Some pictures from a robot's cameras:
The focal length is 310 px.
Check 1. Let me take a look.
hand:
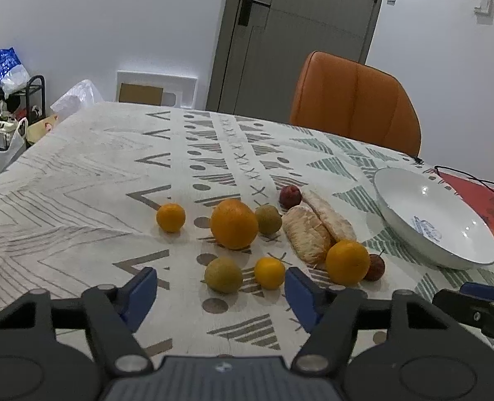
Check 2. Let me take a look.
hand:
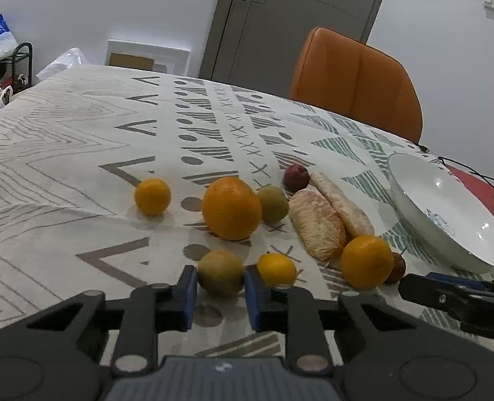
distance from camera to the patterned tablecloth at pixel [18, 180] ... 184 mm
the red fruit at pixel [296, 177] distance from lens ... 280 mm
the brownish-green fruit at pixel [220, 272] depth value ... 149 mm
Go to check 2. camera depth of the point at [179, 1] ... 1342 mm
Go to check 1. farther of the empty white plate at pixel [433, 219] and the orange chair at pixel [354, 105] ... The orange chair
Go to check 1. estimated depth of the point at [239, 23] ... 1503 mm
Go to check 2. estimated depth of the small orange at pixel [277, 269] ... 181 mm
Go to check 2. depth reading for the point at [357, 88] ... 820 mm
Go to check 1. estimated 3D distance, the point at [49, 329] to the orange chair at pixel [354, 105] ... 955 mm
